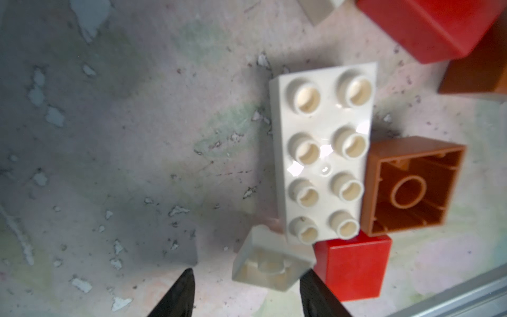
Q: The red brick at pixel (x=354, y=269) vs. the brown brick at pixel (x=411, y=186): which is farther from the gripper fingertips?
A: brown brick
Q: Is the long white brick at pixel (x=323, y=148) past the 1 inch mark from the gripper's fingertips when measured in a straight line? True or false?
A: true
